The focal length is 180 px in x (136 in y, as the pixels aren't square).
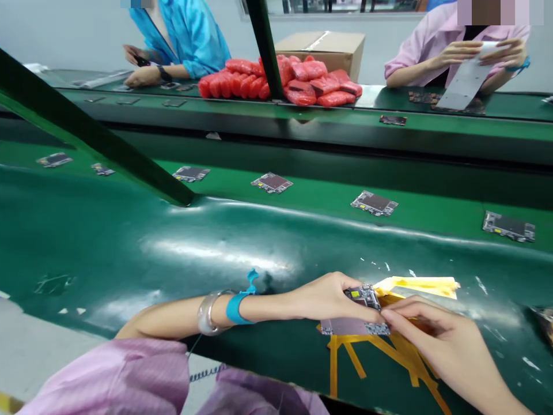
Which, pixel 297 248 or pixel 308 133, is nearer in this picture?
pixel 297 248

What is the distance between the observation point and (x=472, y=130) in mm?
464

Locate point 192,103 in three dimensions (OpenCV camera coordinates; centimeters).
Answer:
(-35.9, -61.6, 89.6)

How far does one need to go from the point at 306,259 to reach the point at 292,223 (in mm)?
102

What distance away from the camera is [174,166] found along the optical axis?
0.614 m

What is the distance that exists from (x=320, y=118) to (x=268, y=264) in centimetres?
68.4

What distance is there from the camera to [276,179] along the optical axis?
0.492 meters

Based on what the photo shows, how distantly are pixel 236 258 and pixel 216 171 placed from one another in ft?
1.109

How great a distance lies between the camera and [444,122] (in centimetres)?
51.7

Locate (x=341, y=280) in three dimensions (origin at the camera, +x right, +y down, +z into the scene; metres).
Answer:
(0.090, 0.133, 0.235)

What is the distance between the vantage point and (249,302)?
241mm

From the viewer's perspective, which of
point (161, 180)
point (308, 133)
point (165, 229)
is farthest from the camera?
point (308, 133)

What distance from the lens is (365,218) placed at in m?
0.364

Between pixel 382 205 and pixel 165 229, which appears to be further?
pixel 165 229

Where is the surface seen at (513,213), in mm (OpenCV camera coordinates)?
(530, 18, 300)

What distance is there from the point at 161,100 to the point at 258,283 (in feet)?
3.723

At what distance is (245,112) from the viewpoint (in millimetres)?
780

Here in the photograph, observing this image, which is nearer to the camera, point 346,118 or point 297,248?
point 297,248

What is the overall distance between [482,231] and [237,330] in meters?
0.514

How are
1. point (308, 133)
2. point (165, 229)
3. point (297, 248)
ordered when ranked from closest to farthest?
point (297, 248)
point (165, 229)
point (308, 133)

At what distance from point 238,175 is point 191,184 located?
122mm

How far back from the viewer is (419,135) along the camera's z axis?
490 mm

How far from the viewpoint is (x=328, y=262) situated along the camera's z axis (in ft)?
1.084
